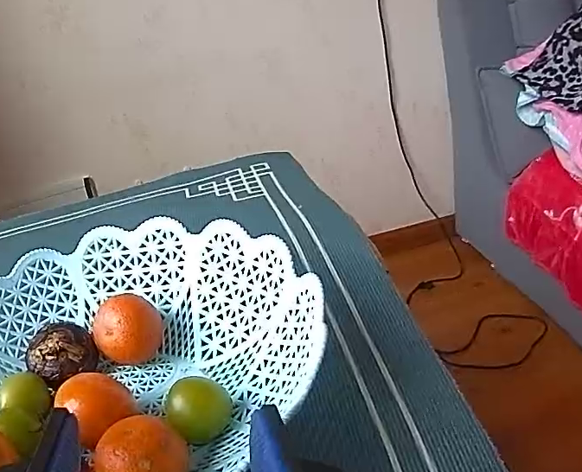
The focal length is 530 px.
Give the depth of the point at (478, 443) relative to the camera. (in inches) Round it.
9
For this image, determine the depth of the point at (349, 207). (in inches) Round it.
66
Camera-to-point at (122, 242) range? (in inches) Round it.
12
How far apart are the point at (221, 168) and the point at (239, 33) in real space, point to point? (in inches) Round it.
38
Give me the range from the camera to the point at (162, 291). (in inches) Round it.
12
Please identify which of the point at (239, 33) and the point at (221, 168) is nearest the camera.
point at (221, 168)
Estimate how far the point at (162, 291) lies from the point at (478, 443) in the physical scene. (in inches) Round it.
8
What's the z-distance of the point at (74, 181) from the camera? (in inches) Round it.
55
